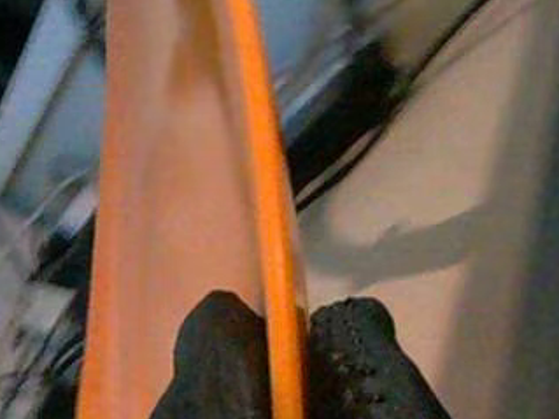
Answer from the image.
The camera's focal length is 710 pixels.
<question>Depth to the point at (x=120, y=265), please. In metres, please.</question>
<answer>0.21 m</answer>
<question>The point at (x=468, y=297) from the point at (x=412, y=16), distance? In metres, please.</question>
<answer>0.25 m</answer>
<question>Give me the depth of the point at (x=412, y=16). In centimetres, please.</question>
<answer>46 cm</answer>
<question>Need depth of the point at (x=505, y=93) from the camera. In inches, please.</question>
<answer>14 in</answer>
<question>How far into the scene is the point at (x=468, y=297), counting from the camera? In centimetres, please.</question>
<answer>27 cm</answer>
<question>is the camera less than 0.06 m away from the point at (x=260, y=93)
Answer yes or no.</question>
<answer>no</answer>
